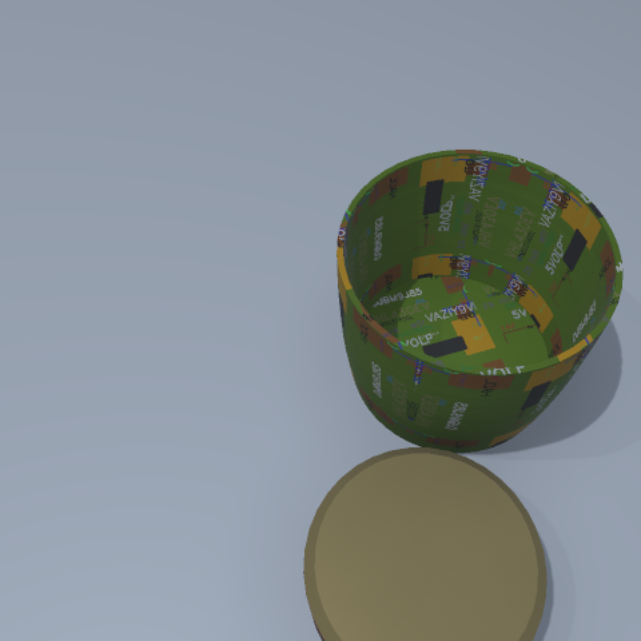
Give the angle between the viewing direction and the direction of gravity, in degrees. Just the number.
33

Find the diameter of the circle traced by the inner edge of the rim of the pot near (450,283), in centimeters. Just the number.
10

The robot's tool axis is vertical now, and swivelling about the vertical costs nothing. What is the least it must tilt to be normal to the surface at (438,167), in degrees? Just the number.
90

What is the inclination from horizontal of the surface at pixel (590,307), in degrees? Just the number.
88

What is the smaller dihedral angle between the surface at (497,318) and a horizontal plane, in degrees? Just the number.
0

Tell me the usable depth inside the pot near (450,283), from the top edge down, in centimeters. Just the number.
8

